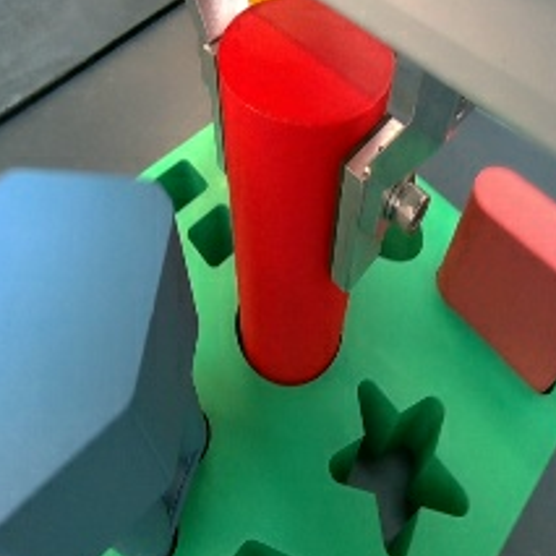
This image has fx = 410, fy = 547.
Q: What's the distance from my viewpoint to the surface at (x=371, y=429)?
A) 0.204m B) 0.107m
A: A
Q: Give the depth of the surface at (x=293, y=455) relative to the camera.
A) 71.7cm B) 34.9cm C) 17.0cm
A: C
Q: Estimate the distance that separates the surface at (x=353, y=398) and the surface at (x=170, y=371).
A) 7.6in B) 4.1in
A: B
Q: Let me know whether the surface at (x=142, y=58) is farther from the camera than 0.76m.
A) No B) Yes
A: A
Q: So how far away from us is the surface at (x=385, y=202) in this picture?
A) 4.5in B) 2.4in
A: A
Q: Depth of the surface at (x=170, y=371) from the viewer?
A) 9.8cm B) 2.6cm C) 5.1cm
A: A
